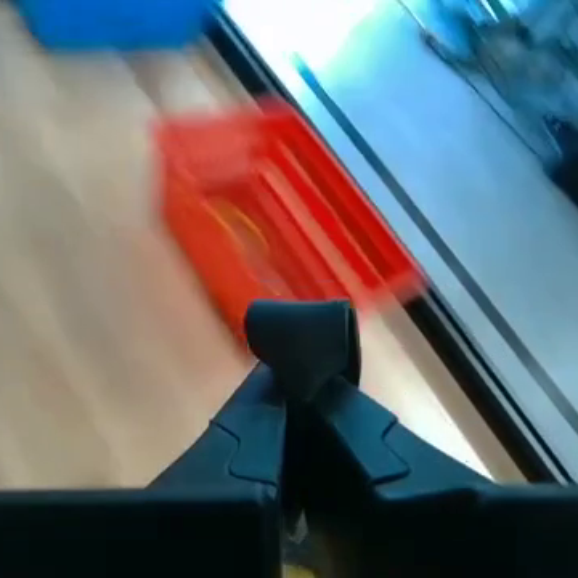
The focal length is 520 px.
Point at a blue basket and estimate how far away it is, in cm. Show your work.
Location: (76, 24)
Edge pixels: (28, 24), (204, 24)
Span in pixels = 204 - 28 = 176 px
True span ≈ 13.4 cm
Depth = focal length * true span / span in pixels = 520 * 13.4 / 176 = 39.6 cm
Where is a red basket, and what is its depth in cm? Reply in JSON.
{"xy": [278, 230], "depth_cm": 36.6}
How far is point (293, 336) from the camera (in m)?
0.097
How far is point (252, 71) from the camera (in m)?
0.435
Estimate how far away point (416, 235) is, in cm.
193.8
